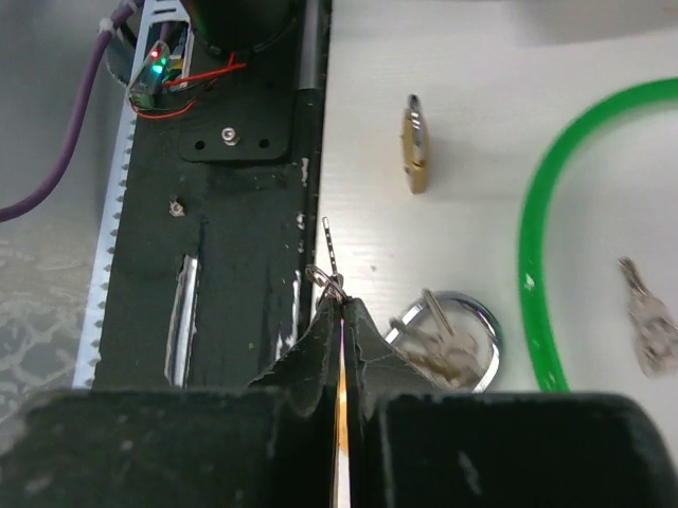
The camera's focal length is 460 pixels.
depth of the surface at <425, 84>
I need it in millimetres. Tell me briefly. Estimated at 277 mm.
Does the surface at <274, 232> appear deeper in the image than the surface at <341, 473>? yes
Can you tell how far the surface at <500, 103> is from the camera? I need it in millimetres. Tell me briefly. Close to 266 mm.
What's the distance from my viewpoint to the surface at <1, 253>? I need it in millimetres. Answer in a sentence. That's 287 mm.
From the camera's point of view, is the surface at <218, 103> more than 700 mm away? no
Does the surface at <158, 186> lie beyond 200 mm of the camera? yes
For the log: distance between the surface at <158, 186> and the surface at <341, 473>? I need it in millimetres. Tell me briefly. 240 mm
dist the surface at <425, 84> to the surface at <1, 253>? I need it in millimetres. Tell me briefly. 282 mm
